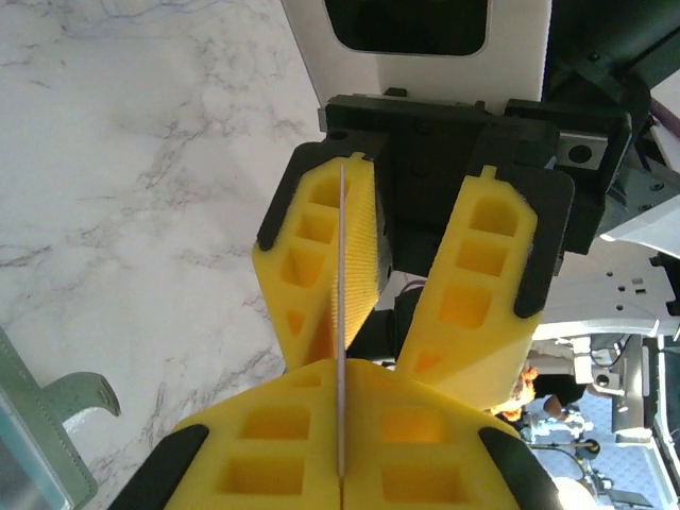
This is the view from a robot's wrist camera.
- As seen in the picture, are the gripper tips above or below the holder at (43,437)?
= above
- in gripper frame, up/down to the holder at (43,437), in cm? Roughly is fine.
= 10 down
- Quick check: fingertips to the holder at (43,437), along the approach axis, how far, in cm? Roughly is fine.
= 6
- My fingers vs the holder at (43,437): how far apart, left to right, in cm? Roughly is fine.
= 14 left
